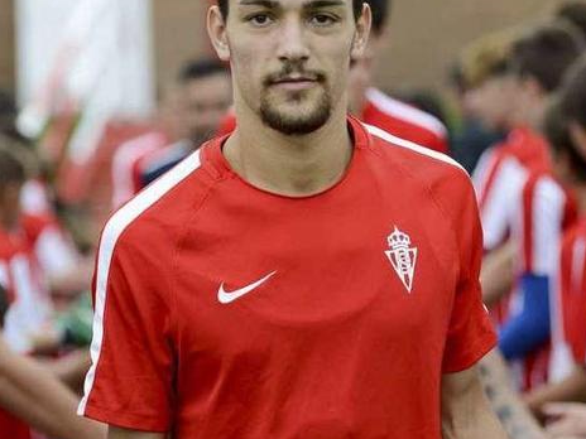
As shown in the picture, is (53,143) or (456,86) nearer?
(456,86)

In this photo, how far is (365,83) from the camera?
11.5 metres

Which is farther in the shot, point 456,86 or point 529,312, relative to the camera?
point 456,86

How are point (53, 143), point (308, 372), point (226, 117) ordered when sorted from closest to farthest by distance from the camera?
point (308, 372) < point (226, 117) < point (53, 143)

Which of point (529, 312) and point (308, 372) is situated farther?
point (529, 312)

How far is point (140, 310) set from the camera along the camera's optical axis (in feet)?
20.1

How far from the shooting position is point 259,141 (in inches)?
248

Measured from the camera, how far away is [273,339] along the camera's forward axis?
606 cm

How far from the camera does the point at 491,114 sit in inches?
692

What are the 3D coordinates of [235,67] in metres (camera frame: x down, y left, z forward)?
(-0.28, 0.11, 6.26)

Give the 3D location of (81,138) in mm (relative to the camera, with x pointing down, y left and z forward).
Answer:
(-912, 2369, 38258)

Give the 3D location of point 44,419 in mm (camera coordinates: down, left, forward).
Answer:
(492, 610, 8405)

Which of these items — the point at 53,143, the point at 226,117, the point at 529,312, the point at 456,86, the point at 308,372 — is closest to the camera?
the point at 308,372

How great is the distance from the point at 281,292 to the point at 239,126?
415mm

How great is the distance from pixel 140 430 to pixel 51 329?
299 inches

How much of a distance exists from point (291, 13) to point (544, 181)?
7.52 metres

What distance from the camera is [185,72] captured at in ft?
51.3

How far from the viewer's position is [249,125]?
632 centimetres

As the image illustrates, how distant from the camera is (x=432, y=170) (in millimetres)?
6487

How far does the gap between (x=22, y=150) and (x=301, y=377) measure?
1260cm

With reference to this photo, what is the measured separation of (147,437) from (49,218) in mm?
16279

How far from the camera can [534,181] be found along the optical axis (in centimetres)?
1369

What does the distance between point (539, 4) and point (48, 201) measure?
100 ft
